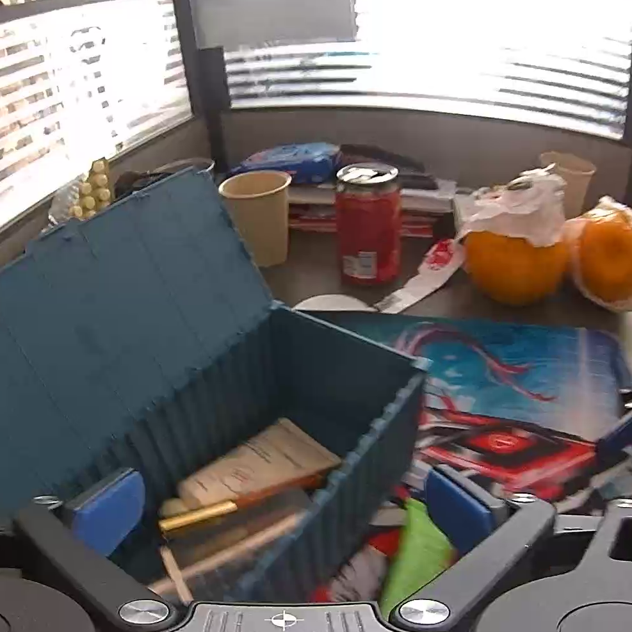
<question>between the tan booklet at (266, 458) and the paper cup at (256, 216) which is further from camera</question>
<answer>The paper cup, it's more distant.</answer>
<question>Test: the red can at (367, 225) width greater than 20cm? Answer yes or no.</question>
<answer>No</answer>
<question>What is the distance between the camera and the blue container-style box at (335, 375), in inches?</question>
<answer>About 12.0in.</answer>
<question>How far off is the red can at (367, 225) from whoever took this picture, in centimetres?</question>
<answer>43.7cm.</answer>
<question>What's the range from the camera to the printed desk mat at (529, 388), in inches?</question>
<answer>Close to 14.1in.</answer>
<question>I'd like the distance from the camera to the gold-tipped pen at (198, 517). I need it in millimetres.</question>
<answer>The depth is 253mm.</answer>
